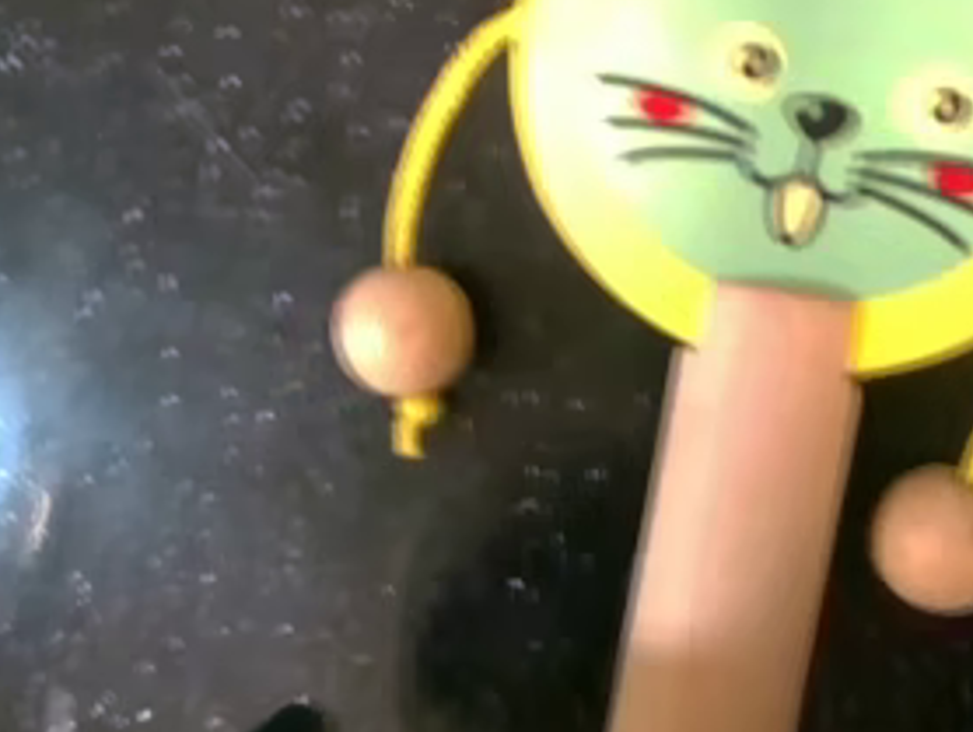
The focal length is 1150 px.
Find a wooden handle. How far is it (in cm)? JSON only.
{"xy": [764, 401], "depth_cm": 8.7}
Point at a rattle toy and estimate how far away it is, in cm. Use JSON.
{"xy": [834, 33], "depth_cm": 8.4}
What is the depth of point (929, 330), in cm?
8.7
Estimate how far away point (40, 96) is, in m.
0.11
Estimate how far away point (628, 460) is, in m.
0.10
